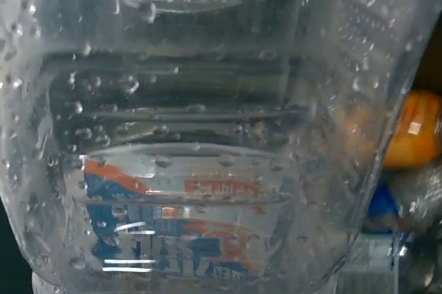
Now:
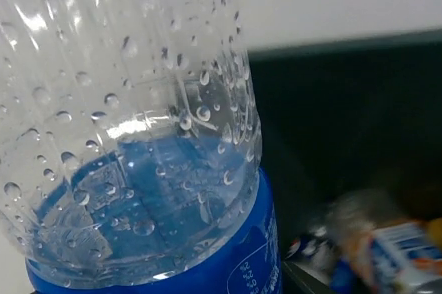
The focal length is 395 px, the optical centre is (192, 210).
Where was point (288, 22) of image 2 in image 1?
out of view
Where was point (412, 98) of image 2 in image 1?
out of view
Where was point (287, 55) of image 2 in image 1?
out of view
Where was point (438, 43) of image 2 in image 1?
out of view
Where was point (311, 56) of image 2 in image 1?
out of view
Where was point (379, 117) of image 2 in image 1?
out of view
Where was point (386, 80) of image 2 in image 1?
out of view
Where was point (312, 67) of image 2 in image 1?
out of view
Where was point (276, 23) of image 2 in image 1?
out of view
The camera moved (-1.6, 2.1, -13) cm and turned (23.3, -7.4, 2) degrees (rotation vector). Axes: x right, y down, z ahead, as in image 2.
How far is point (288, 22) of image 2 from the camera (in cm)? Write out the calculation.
Match in image 1: out of view, so can't triangulate
Estimated depth ≈ 49.8 cm
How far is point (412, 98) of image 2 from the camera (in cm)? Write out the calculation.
Match in image 1: out of view, so can't triangulate
Estimated depth ≈ 28.4 cm
